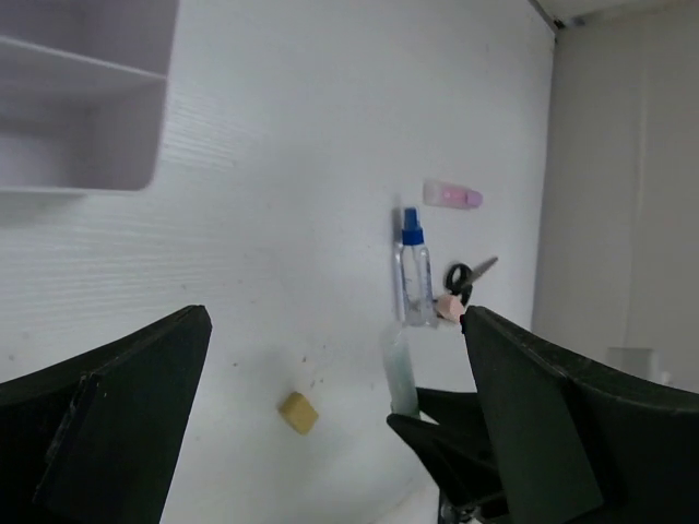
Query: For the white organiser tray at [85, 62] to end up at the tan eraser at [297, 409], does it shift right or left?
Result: Right
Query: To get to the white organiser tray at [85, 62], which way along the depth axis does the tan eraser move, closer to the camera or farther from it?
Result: Closer
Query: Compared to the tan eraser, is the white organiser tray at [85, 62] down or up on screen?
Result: Up
